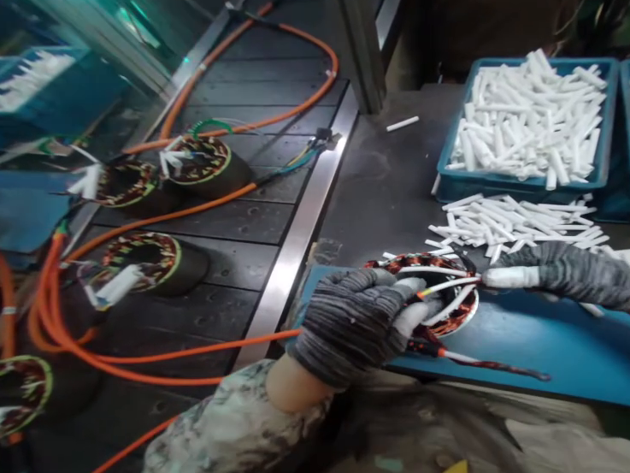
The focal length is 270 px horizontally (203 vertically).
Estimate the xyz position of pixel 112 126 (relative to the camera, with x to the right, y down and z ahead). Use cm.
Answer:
(-44.2, -32.3, 79.7)

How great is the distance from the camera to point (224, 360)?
41.7 cm

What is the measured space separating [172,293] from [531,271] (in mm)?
524

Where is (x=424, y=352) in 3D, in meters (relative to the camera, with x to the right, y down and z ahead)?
(0.086, 0.125, 0.191)

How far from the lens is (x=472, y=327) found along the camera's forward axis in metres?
0.298

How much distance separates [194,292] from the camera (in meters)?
0.491

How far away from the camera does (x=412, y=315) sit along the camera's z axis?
0.678ft

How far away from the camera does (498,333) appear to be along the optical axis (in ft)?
0.928

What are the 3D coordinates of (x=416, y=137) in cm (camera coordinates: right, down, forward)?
(18.5, -23.9, 49.2)

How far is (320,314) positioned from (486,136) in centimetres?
34.2

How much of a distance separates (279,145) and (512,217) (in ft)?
1.536

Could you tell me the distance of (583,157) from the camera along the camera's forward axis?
0.274 meters

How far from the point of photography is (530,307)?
10.92 inches

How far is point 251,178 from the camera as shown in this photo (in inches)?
22.06

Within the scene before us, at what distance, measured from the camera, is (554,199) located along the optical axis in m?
0.295

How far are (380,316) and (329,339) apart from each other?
0.044 metres

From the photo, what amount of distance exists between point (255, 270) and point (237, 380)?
25.0 centimetres

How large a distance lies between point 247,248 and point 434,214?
32.1 centimetres
